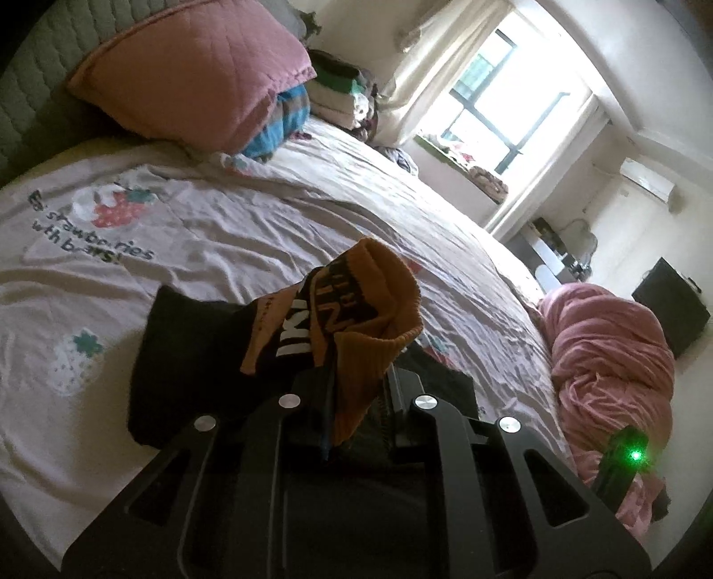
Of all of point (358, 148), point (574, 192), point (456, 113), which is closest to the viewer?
point (358, 148)

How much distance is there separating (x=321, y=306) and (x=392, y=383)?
0.126 feet

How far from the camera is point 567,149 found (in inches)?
78.27

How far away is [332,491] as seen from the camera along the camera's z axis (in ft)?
0.677

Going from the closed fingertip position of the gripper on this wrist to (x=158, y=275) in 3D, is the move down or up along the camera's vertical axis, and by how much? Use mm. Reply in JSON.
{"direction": "up", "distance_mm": 44}

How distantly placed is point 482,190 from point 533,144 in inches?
45.73

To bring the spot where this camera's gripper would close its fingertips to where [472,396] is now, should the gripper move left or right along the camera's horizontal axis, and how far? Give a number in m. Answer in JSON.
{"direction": "right", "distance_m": 0.199}

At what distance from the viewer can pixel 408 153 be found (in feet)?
8.141

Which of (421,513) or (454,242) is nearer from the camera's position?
(421,513)

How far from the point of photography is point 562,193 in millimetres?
2379

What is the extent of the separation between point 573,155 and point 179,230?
3348 millimetres

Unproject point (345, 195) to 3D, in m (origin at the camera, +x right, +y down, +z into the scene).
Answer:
(-0.030, -0.250, 0.749)

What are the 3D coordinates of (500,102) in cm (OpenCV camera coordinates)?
(182.0, -229.1, 255.1)

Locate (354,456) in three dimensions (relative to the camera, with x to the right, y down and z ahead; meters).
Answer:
(-0.001, 0.175, 0.239)

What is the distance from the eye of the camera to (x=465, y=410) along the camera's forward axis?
0.381m

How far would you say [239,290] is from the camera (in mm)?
330

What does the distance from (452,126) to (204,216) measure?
339.9 cm

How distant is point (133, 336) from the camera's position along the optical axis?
20.3cm

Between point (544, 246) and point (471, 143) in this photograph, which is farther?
point (471, 143)

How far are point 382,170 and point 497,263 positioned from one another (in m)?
0.738

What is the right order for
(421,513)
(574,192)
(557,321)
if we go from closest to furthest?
(421,513), (557,321), (574,192)

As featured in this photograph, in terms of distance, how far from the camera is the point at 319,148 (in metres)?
0.965

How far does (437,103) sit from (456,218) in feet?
4.677

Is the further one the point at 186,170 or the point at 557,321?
the point at 557,321

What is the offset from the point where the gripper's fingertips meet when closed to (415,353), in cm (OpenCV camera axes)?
(9.7, 7.9, 29.8)

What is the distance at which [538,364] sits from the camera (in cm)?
73.6

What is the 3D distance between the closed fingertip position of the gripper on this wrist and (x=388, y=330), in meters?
0.044
